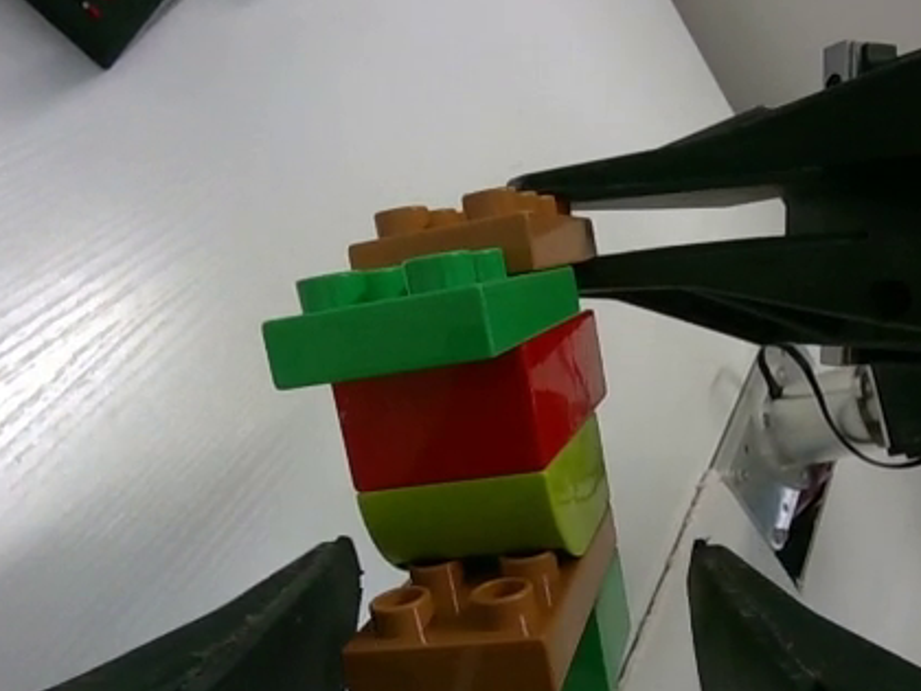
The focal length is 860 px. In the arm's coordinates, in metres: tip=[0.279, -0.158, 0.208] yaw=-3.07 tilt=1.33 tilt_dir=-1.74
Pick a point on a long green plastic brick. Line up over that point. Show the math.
Long green plastic brick: at (435, 312)
Where the gripper would land: (519, 564)
Gap right in the image ~ -0.039 m
Gap up in the image ~ 0.022 m
Image right, in the arm's axes = (cos(yaw), sin(yaw)) = (cos(-3.07), sin(-3.07)) = (-0.997, -0.072)
Image up, in the arm's axes = (-sin(yaw), cos(yaw)) = (0.072, -0.997)
Move = gap right * image right + gap up * image up = -0.039 * (-0.997, -0.072) + 0.022 * (0.072, -0.997) = (0.040, -0.019) m
New position = tip + move = (0.279, -0.158) + (0.040, -0.019) = (0.319, -0.177) m
Distance to move = sqrt(0.040**2 + (-0.019)**2) = 0.044 m
Lined up to begin with (within 0.02 m)? 0.044 >= 0.02, so no
